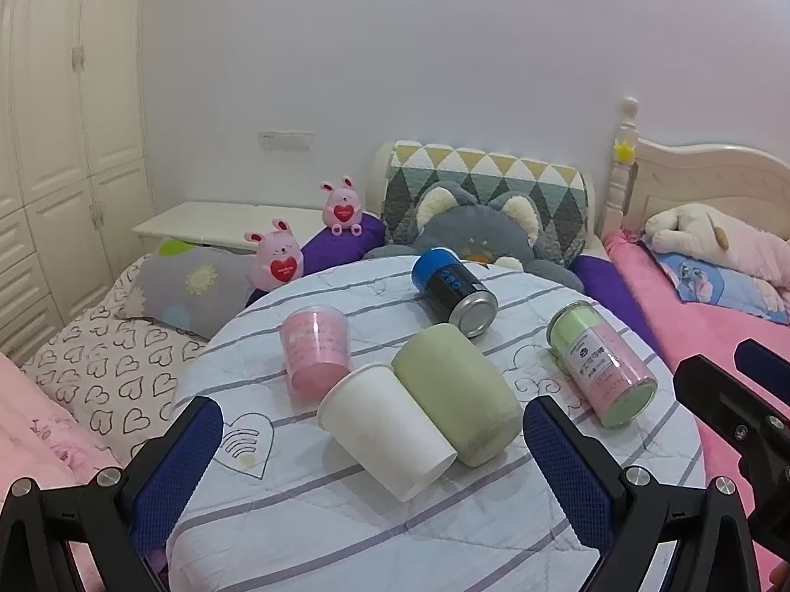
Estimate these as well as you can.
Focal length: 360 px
1. If the pink plastic cup at (314, 335) were nudged slightly rightward in the image, would it get farther sideways from the pale green cup at (459, 389)?
no
2. To make the pale green cup at (459, 389)'s bounding box enclose the pink plastic cup at (314, 335) as well, do you extend it on the left or right side?
left
